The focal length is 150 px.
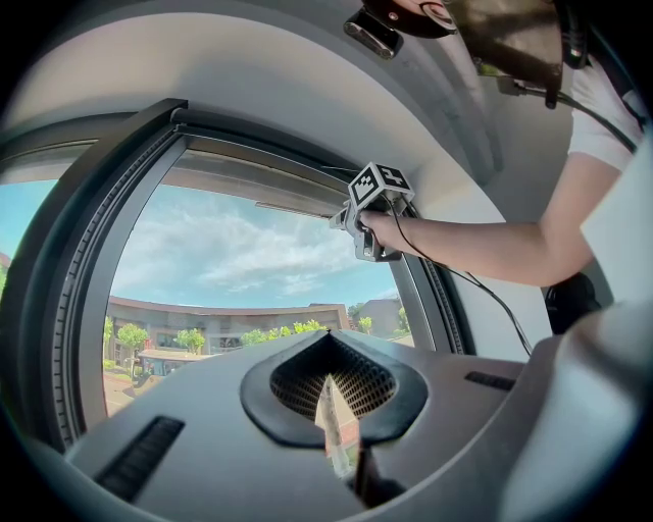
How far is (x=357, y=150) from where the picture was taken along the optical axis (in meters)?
0.45

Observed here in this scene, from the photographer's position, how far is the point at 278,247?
0.46 m

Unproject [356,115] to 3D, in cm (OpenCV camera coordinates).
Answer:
(8.4, -40.2, 35.0)

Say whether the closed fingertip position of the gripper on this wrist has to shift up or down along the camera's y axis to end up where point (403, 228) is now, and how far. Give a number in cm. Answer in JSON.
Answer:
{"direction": "up", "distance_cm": 9.4}

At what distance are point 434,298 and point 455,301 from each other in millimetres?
76

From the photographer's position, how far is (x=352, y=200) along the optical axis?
0.861 ft

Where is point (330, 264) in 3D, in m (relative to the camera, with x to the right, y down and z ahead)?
(0.009, 0.033, 0.523)

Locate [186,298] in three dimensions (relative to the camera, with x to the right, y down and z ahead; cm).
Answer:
(-37.3, 11.5, 31.5)

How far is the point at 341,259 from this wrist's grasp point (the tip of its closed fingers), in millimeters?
441

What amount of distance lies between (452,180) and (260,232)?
708mm

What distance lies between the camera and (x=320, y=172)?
402 millimetres

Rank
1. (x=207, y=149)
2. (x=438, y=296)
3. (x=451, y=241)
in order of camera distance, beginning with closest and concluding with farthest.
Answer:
(x=451, y=241)
(x=207, y=149)
(x=438, y=296)

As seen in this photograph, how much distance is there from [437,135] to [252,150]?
0.63 m

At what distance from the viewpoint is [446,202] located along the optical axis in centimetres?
47.4

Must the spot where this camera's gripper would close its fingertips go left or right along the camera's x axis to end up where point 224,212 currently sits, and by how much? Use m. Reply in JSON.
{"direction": "left", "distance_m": 0.309}

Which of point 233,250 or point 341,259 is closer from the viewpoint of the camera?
point 233,250

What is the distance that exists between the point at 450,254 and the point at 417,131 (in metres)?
0.48

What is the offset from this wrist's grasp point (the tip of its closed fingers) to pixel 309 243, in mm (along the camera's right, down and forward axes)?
(-67, -93, 401)

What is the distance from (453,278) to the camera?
42.5cm

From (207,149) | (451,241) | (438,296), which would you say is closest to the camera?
(451,241)

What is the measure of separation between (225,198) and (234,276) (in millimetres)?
235

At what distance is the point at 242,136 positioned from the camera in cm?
27.8

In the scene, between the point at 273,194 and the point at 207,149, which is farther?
the point at 273,194

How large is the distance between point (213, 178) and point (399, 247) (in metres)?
0.51

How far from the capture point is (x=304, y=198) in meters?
0.53

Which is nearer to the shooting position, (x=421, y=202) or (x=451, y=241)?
(x=451, y=241)

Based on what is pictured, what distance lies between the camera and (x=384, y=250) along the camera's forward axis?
10.49 inches
